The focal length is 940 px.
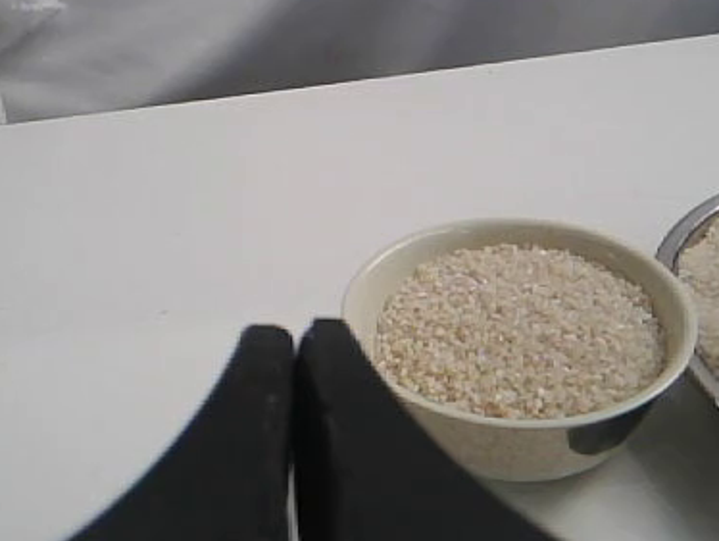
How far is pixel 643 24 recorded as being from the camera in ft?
3.102

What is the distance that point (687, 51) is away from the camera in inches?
25.53

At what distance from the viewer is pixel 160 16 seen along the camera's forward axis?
0.799 metres

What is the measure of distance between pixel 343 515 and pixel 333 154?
0.506 m

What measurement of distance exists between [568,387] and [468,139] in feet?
0.843

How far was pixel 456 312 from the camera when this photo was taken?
1.262ft

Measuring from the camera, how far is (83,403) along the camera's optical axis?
0.411m

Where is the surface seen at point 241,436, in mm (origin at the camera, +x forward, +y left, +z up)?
(88, 11, -15)

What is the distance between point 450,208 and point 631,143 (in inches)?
4.70

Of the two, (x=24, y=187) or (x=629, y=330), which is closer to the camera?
(x=629, y=330)

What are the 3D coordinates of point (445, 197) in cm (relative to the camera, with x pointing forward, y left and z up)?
(52.3, -4.7, 4.0)

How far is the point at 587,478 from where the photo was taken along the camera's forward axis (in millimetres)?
362

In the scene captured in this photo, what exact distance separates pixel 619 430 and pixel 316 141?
31.7 centimetres

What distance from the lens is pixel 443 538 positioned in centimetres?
7.2

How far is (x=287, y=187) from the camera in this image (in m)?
0.548

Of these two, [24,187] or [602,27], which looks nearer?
[24,187]

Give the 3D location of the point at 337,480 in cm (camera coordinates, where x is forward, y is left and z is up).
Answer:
(8.4, 0.2, -1.8)

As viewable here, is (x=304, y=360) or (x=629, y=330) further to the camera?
(x=629, y=330)

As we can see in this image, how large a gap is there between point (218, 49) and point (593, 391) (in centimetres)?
58.5

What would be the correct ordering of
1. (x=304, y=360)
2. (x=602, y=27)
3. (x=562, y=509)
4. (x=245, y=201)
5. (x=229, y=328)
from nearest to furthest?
(x=304, y=360)
(x=562, y=509)
(x=229, y=328)
(x=245, y=201)
(x=602, y=27)

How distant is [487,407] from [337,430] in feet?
0.855

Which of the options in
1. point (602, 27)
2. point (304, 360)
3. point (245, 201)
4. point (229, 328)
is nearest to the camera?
point (304, 360)

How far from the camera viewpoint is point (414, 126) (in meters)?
0.597
